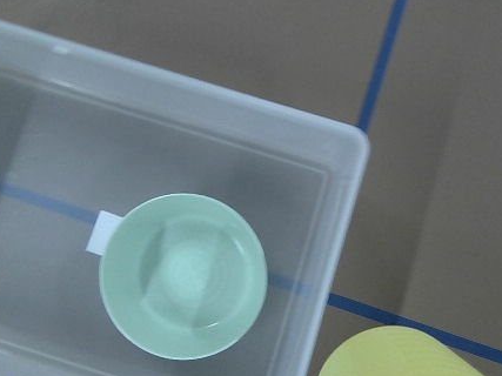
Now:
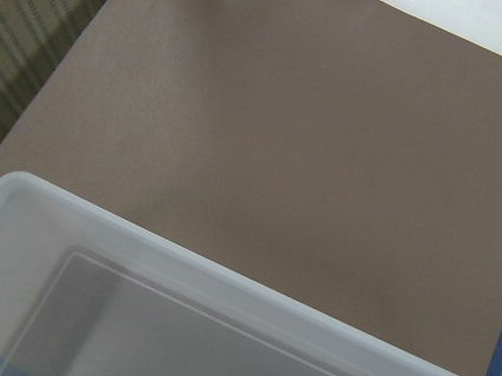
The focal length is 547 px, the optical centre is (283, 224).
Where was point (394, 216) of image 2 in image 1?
out of view
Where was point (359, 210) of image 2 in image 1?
out of view
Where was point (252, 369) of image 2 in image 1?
[159, 147]
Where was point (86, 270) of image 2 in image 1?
[6, 84]
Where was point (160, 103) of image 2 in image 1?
out of view
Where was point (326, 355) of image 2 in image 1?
[216, 125]
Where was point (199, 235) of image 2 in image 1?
[97, 41]
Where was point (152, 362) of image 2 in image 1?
[76, 152]
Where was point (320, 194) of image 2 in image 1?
out of view
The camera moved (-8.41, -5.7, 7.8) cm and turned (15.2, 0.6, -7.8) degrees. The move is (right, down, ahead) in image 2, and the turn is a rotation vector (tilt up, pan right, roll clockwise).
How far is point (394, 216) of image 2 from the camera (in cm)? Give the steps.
Same point in image 1: out of view, so can't triangulate
Depth: about 41.5 cm
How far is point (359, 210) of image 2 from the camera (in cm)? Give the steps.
Same point in image 1: out of view, so can't triangulate
Depth: about 41.5 cm
